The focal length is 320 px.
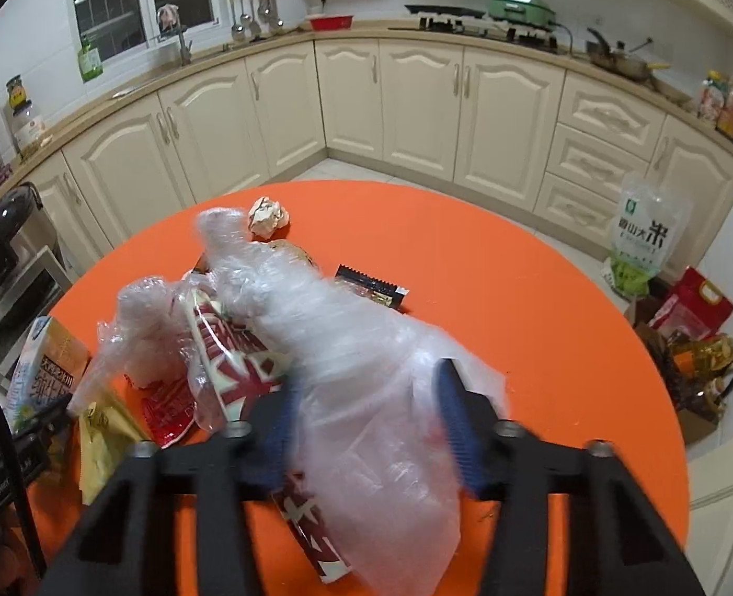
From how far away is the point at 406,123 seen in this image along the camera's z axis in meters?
1.333

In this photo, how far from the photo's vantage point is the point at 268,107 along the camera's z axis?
1288 mm

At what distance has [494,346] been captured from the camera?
18.5cm

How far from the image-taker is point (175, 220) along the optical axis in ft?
0.964

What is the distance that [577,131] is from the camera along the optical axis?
884 millimetres

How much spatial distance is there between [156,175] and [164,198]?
0.109 metres

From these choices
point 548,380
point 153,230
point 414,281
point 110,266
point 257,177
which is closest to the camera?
point 548,380

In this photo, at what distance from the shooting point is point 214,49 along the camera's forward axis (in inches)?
49.08

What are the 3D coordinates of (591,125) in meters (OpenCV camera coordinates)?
(0.816, -0.619, 0.835)

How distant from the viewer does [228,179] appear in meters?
1.319

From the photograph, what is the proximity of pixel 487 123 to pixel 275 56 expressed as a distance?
1.014 metres

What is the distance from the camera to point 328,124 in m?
1.605

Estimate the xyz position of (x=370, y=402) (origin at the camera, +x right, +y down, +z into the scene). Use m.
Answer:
(0.001, 0.036, 0.109)

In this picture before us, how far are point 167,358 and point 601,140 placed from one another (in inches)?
52.67

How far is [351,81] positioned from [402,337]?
1.612 m

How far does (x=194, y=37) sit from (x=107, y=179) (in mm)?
1058

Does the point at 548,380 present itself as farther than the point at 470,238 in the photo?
No

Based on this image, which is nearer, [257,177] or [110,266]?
[110,266]

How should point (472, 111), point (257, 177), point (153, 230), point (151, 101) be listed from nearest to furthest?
point (153, 230), point (151, 101), point (472, 111), point (257, 177)

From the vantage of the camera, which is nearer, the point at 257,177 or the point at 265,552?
the point at 265,552

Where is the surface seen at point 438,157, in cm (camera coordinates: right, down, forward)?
(33.5, -65.1, 136.7)

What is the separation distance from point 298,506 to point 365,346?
6.7 centimetres

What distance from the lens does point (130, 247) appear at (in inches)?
10.67
